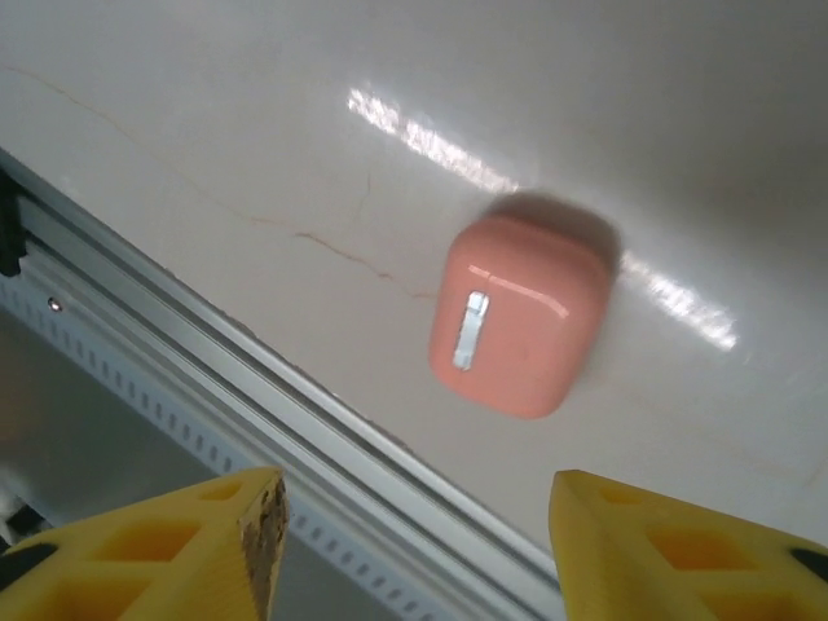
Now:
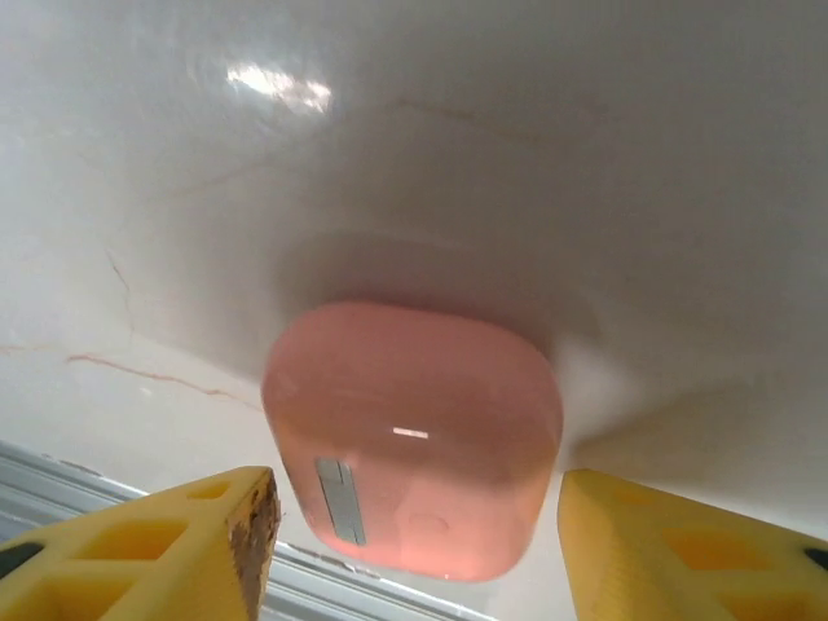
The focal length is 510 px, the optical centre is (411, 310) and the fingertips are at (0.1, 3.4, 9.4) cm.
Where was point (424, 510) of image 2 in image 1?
[518, 340]
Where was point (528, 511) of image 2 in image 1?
[578, 353]
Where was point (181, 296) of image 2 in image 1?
[399, 204]
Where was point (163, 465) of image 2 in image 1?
[311, 335]
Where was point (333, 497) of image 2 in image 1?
[467, 324]
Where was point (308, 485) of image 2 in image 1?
[449, 320]
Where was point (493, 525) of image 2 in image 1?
[554, 360]
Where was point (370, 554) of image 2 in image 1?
[465, 382]
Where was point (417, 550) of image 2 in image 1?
[498, 378]
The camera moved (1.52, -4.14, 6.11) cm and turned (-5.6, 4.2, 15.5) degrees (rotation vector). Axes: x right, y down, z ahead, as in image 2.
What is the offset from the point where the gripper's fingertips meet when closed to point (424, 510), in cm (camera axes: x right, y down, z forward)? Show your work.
In image 1: (518, 340)
Lens distortion: small
Corrected for the turn = (518, 340) rotated by (5.6, -4.2, -15.5) degrees = (477, 266)
Disparity in y = 266 − 510 = -244 px
Pixels from centre = 266 − 310 = -44 px
Depth = (focal length × move down − pixels from centre × move ahead) ÷ disparity = (510 × (-4.14) − (-44) × 6.11) ÷ (-244) = (-2111.4 − (-268.84)) ÷ (-244) = -1842.56 ÷ (-244) = 7.6 cm
Right of the camera = (x − centre x) × depth ÷ focal length = (424 − 411) × 7.6 ÷ 510 = 0.2 cm
Down from the camera = (y − centre y) × depth ÷ focal length = (510 − 310) × 7.6 ÷ 510 = 3.0 cm
From the fingertips = (right, down, depth) − fingertips = (0.2, 3.0, 7.6) − (0.1, 3.4, 9.4) = (0.1, -0.4, -1.8) cm
Between the fingers? maybe
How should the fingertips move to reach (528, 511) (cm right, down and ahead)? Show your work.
In image 1: (578, 353)
Lens distortion: small
Corrected for the turn = (578, 353) rotated by (5.6, -4.2, -15.5) degrees = (537, 263)
Disparity in y = 263 − 511 = -248 px
Pixels from centre = 263 − 310 = -47 px
Depth = (focal length × move down − pixels from centre × move ahead) ÷ disparity = (510 × (-4.14) − (-47) × 6.11) ÷ (-248) = (-2111.4 − (-287.17)) ÷ (-248) = -1824.23 ÷ (-248) = 7.4 cm
Right of the camera = (x − centre x) × depth ÷ focal length = (528 − 411) × 7.4 ÷ 510 = 1.7 cm
Down from the camera = (y − centre y) × depth ÷ focal length = (511 − 310) × 7.4 ÷ 510 = 2.9 cm
From the fingertips = (right, down, depth) − fingertips = (1.7, 2.9, 7.4) − (0.1, 3.4, 9.4) = (1.6, -0.5, -2.0) cm
Between the fingers? maybe
